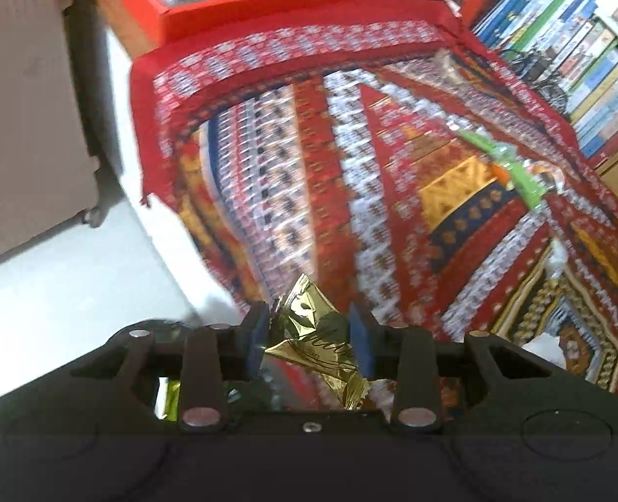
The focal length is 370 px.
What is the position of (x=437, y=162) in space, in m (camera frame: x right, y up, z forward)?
(0.138, 0.094, 0.371)

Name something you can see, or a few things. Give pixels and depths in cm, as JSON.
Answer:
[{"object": "green wrapper", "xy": [518, 179], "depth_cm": 37.4}, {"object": "crumpled gold foil wrapper", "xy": [314, 334], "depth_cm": 14.4}, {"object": "pale scrap", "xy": [555, 258], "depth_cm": 35.3}, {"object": "patterned red tablecloth", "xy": [304, 147], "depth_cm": 31.9}, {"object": "orange box", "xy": [215, 4], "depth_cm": 31.5}]

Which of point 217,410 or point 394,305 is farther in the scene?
point 394,305

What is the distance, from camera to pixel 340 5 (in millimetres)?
421

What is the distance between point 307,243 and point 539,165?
341 millimetres

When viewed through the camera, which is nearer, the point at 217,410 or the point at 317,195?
the point at 217,410

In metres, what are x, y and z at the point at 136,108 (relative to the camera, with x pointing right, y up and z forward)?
(-0.186, 0.149, 0.342)

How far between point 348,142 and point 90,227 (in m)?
0.812

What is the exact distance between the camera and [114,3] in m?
0.347

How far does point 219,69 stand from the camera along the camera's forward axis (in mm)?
311

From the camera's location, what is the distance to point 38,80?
17.18 inches

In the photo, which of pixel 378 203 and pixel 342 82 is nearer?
pixel 378 203

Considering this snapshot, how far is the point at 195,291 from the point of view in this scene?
74.6 cm

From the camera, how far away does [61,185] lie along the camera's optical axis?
0.684 m

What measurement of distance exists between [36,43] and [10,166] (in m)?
0.271

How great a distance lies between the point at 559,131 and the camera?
21.07 inches

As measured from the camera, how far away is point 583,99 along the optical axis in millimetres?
518

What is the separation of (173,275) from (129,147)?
0.345 meters
